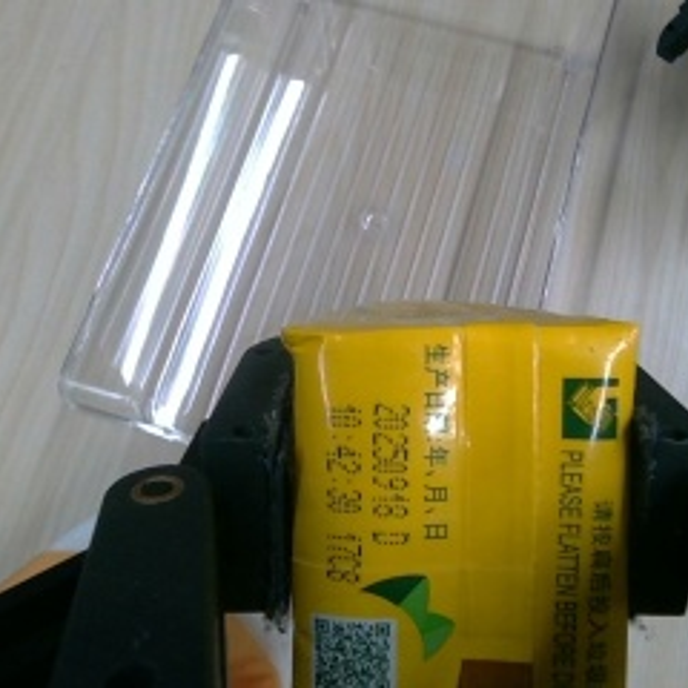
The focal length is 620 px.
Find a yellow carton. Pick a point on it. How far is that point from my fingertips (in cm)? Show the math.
Where the fingertips would meet: pixel (428, 385), depth: about 11.4 cm
Yellow carton: pixel (465, 399), depth: about 7.4 cm
Forward = object depth - fingertip depth = 7.4 - 11.4 = -4.0 cm
Right of the fingertips: about 0.1 cm
Down from the fingertips: about -0.1 cm
Distance = sqrt(forward^2 + right^2 + down^2) = sqrt((-4.0)^2 + 0.1^2 + (-0.1)^2) = 4.0 cm
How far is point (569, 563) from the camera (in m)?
0.07
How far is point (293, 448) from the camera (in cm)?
8.0
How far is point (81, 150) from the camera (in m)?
0.32
